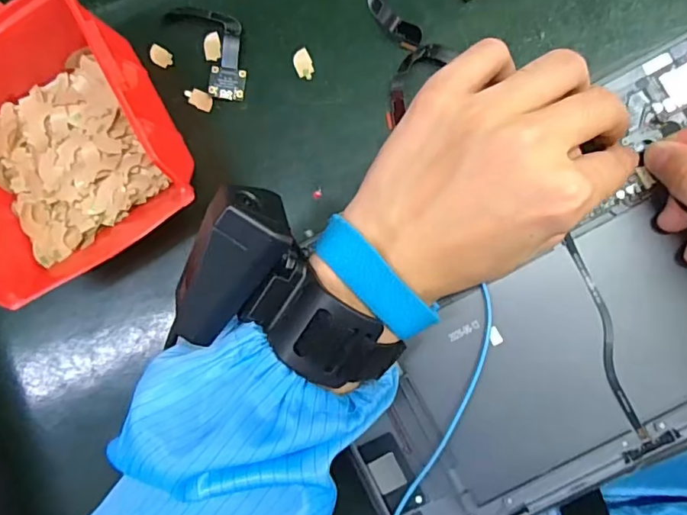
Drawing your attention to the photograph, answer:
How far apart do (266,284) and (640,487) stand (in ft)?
1.13

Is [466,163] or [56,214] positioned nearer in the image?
[466,163]

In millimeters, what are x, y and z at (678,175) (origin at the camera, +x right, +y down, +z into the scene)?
(149, -37, 224)

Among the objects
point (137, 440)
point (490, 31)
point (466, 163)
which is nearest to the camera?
point (466, 163)

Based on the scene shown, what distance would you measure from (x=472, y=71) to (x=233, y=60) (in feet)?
0.52

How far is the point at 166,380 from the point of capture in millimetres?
229

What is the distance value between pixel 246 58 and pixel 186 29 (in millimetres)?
43

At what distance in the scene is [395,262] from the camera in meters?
0.21

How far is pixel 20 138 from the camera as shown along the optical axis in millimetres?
313

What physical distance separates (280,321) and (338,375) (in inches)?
1.33

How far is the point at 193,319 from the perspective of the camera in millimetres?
233

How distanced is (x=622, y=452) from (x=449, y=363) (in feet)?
0.29

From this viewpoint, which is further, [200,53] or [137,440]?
[200,53]

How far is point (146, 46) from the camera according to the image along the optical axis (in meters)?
0.31

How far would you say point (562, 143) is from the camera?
0.19m

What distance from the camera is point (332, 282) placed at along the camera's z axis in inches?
8.63

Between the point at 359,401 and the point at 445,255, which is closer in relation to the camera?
the point at 445,255

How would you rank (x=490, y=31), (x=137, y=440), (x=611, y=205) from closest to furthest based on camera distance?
(x=137, y=440) → (x=611, y=205) → (x=490, y=31)

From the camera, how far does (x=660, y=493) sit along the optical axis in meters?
0.39

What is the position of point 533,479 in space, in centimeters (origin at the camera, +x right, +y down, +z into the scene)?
(9.3, 10.7, 26.1)

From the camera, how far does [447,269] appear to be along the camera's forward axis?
8.38 inches

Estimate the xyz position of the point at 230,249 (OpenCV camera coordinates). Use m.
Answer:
(-0.045, -0.004, 0.207)
